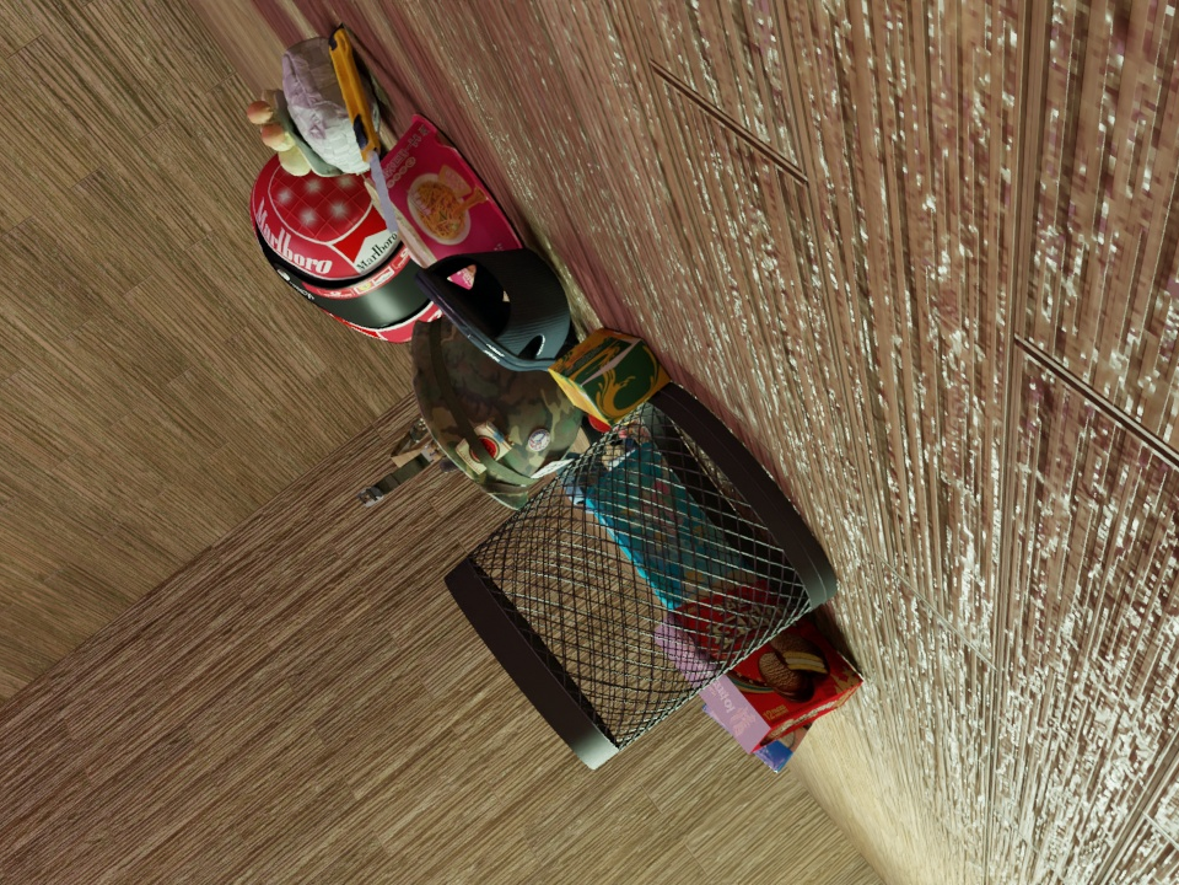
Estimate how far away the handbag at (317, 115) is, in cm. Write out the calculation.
Endpoints: (291, 45), (333, 176)
True size ≈ 13.9 cm
Size in the image = √((333 − 291)² + (176 − 45)²) = 138 px
Focal length ≈ 1130 px
Distance from the camera = focal length × true size / size in the image = 1130 × 13.9 / 138 = 113.8 cm
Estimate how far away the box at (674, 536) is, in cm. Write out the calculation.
Endpoints: (611, 465), (710, 591)
True size ≈ 16.6 cm
Size in the image = √((710 − 611)² + (591 − 465)²) = 160 px
Distance from the camera = focal length × true size / size in the image = 1130 × 16.6 / 160 = 117.2 cm
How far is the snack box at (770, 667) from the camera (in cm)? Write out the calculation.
Endpoints: (701, 596), (805, 728)
True size ≈ 15.2 cm
Size in the image = √((805 − 701)² + (728 − 596)²) = 168 px
Distance from the camera = focal length × true size / size in the image = 1130 × 15.2 / 168 = 102.2 cm
